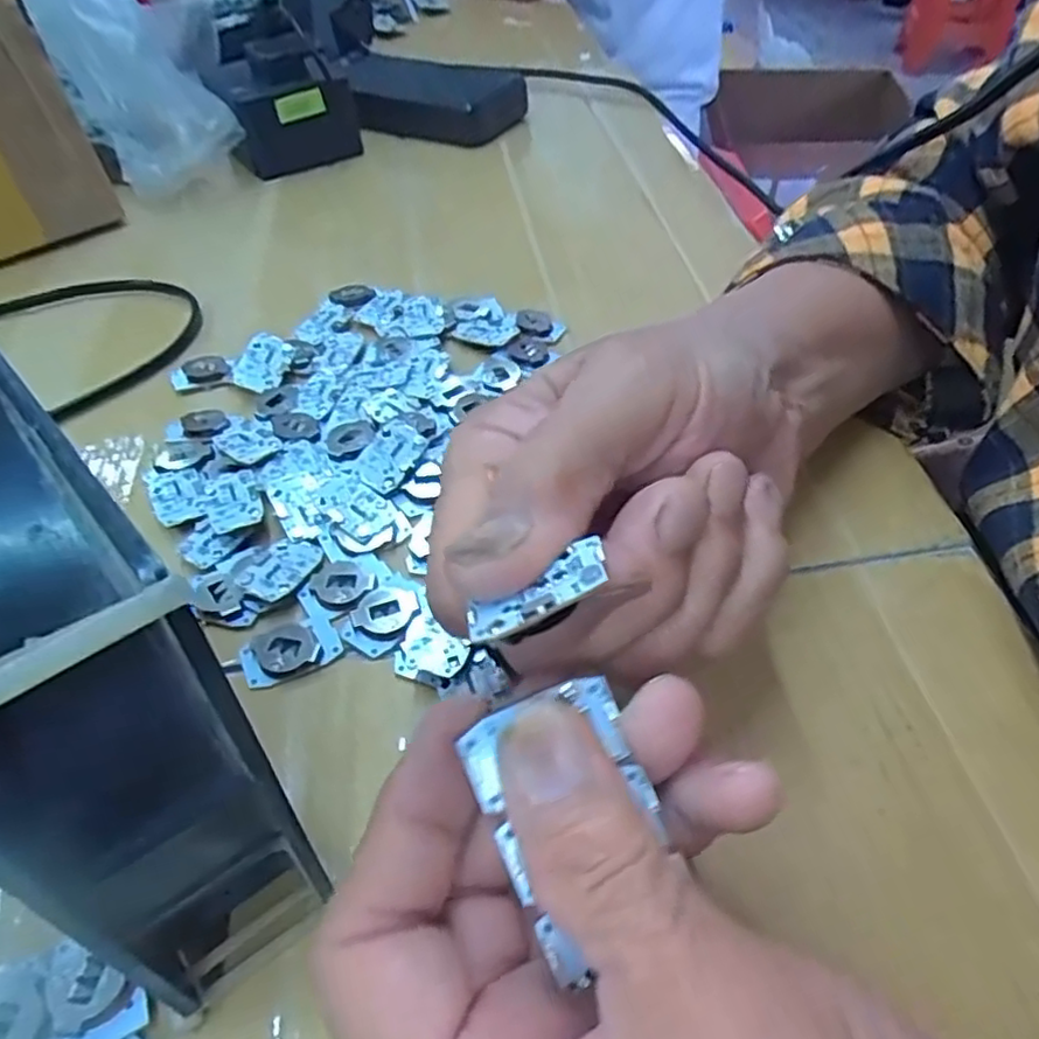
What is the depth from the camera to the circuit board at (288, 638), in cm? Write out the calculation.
Edges: (246, 683), (330, 612)
True size parallel to the image plane ≈ 3.5 cm
Apparent size = √((330 - 246)² + (683 - 612)²) = 110 px
Focal length ≈ 730 px
Distance from the camera = focal length × true size / apparent size = 730 × 3.5 / 110 = 23.2 cm
